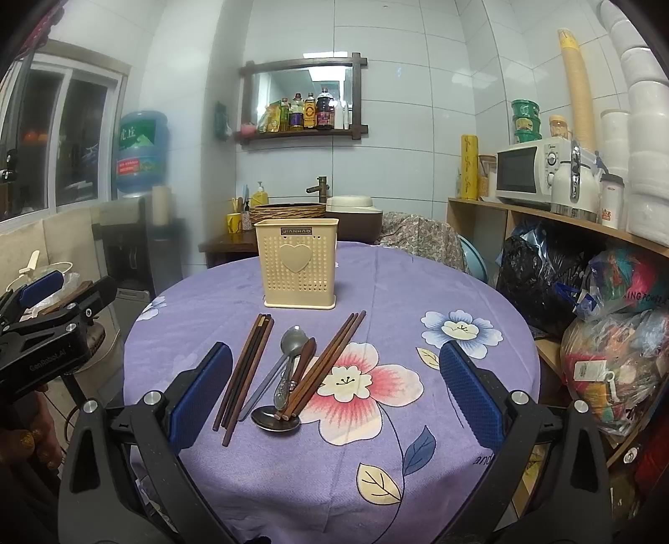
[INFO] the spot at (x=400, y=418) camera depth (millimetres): 223
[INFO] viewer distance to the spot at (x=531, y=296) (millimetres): 619
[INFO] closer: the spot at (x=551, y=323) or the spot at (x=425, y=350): spot at (x=425, y=350)
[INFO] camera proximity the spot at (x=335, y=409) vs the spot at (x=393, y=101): spot at (x=335, y=409)
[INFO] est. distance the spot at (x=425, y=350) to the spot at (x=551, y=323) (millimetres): 604
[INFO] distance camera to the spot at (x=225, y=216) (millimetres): 1326
